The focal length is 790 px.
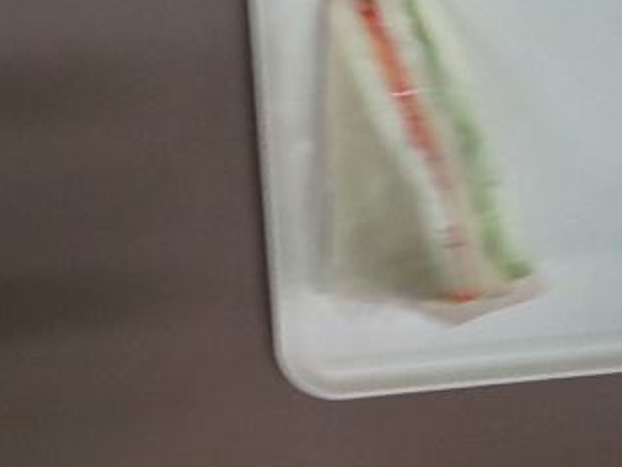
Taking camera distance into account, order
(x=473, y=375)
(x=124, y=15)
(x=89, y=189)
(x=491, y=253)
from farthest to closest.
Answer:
(x=473, y=375) → (x=89, y=189) → (x=124, y=15) → (x=491, y=253)

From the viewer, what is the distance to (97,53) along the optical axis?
355mm

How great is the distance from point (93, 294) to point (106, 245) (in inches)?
1.09

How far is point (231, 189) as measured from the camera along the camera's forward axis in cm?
38.5

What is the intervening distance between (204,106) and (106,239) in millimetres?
83

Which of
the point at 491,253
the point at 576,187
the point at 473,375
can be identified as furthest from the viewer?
the point at 473,375

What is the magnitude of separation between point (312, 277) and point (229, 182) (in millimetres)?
64

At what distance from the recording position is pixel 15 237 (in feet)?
1.234

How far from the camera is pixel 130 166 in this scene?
374mm

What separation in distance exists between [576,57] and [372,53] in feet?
0.330

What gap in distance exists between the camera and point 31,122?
36.0 centimetres

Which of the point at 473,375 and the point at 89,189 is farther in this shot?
the point at 473,375

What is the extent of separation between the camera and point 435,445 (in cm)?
45.0

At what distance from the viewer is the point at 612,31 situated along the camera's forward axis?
0.384 m

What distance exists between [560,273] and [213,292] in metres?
0.178

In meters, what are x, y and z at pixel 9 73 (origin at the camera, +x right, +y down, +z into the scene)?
(-0.141, -0.075, 0.351)

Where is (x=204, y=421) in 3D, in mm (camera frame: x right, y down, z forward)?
(-59, 103, 425)

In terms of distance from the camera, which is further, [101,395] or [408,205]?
[101,395]

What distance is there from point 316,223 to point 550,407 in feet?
0.566

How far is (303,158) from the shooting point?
0.381 metres

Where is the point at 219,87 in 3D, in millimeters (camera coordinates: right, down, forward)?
(-44, -68, 369)

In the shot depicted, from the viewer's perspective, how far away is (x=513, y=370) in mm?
437

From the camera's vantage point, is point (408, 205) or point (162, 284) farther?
point (162, 284)
